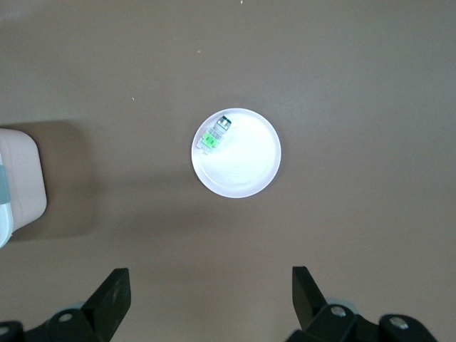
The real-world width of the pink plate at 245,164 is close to 19 cm.
